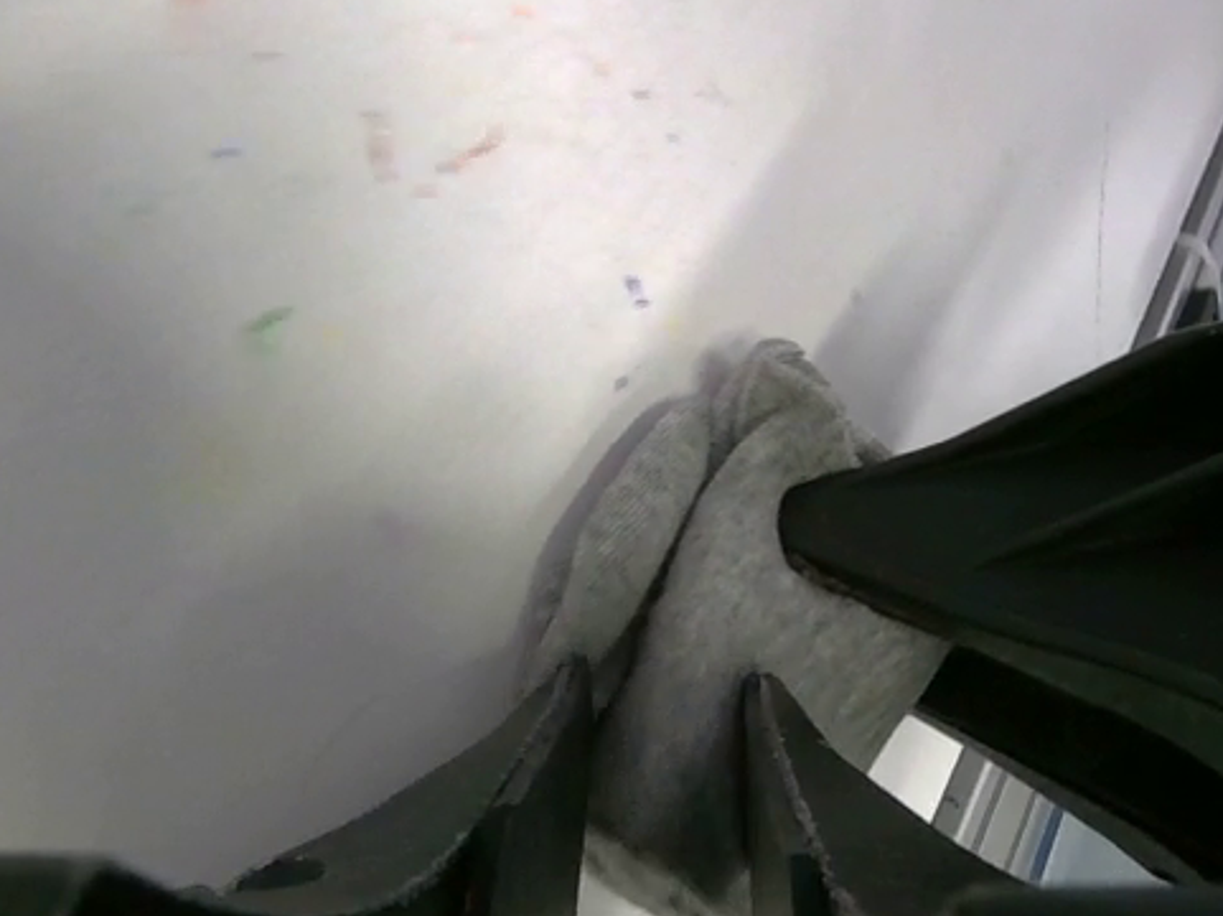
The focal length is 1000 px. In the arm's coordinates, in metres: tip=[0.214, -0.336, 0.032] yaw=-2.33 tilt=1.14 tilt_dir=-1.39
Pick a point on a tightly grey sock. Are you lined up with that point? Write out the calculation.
Tightly grey sock: pixel (677, 596)
Going straight down, the gripper lands at: (657, 688)
Gap right in the picture ≈ 0.008 m
Gap up in the picture ≈ 0.013 m
Picture right, in the arm's axes = (cos(yaw), sin(yaw)) = (cos(-2.33), sin(-2.33)) = (-0.688, -0.725)
Picture up, in the arm's axes = (-sin(yaw), cos(yaw)) = (0.725, -0.688)
Move = gap right × picture right + gap up × picture up = 0.008 × (-0.688, -0.725) + 0.013 × (0.725, -0.688) = (0.004, -0.015) m
Target = tip + move = (0.214, -0.336) + (0.004, -0.015) = (0.218, -0.351) m
Distance to move = √(0.004² + (-0.015)²) = 0.016 m
Lined up (within 0.02 m)? 0.016 < 0.02, so yes
